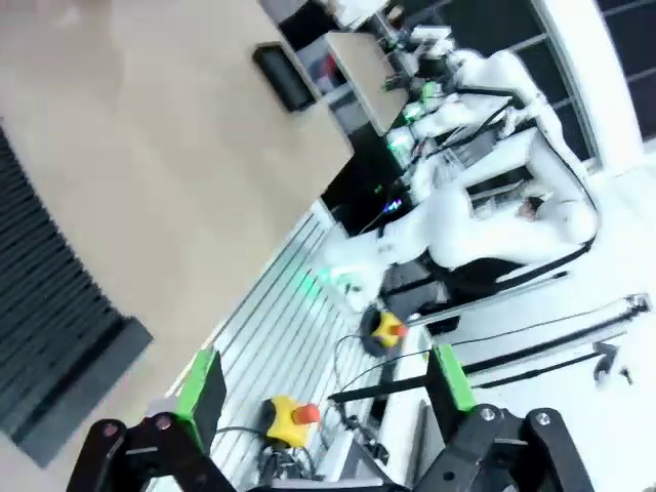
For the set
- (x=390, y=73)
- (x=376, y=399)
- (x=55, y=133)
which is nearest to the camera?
(x=55, y=133)

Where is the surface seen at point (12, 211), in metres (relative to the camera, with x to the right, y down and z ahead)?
(-0.298, -0.038, 0.260)

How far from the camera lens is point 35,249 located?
27.3 cm

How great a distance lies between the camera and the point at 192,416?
10.3 cm

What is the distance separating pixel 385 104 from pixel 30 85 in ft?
6.68

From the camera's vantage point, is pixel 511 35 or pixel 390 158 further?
pixel 511 35

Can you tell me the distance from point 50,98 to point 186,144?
22.2cm

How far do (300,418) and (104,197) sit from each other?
0.49 metres

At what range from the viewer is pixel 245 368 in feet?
2.21

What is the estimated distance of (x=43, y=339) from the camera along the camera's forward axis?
0.25m

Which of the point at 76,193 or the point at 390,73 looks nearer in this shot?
the point at 76,193

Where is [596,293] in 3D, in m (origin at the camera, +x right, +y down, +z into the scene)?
(2.464, 0.387, 2.777)

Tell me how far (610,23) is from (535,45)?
1.13 m

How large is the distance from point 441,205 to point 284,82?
1.538 ft

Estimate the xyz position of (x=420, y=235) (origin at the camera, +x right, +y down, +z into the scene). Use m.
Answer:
(0.225, -0.039, 0.879)

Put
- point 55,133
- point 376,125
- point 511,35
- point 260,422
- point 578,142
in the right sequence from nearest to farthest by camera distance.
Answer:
point 55,133 → point 260,422 → point 376,125 → point 511,35 → point 578,142

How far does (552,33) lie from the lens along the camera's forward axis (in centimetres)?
330.1

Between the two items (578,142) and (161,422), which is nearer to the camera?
(161,422)

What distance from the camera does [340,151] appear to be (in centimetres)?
97.3

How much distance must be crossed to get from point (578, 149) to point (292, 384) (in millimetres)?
5082

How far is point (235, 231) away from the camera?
0.55 m

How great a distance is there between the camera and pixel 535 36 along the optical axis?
3501 mm

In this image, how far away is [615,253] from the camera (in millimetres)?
2929
